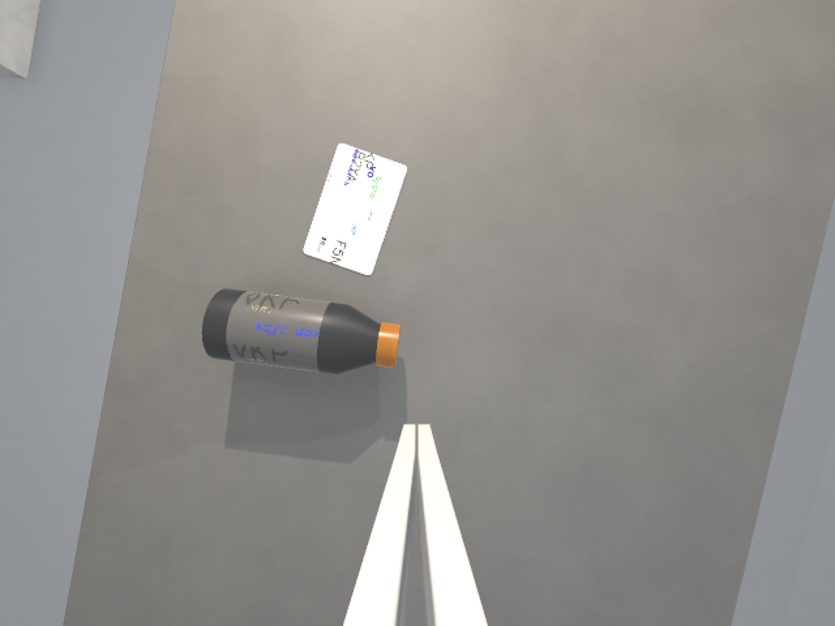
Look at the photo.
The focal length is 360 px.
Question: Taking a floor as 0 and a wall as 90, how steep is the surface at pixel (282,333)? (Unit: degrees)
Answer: 5 deg

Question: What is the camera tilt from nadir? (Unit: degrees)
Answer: 2 deg

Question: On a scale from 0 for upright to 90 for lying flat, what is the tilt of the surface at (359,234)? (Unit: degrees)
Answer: 90 deg

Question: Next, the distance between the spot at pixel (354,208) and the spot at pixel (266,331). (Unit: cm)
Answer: 11.0 cm

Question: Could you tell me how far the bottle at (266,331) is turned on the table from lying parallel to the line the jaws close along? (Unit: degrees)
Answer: 7 deg

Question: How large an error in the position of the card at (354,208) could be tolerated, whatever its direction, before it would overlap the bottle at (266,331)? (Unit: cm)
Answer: 2.9 cm

